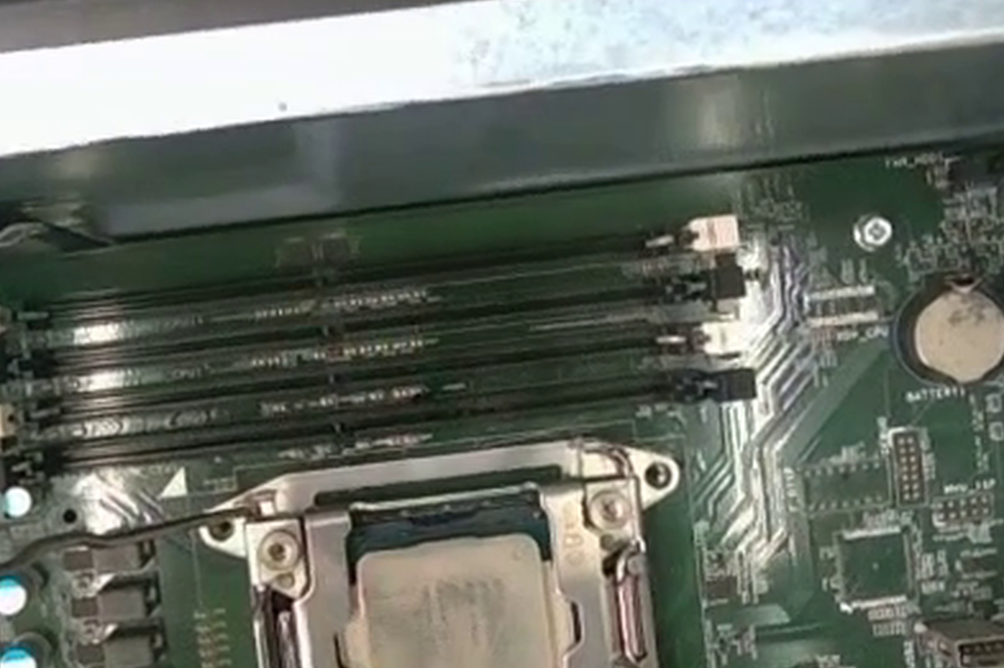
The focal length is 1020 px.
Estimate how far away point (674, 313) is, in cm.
21.3
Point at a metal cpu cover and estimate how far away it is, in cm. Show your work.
Location: (485, 566)
Edges: (261, 648), (648, 609)
Size in the image = √((648 − 261)² + (648 − 609)²) = 389 px
True size ≈ 8.1 cm
Distance from the camera = focal length × true size ÷ size in the image = 1020 × 8.1 ÷ 389 = 21.2 cm
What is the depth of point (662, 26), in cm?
6.8
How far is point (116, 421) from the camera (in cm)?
21.5
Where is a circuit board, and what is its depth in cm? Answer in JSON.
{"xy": [872, 502], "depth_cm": 21.9}
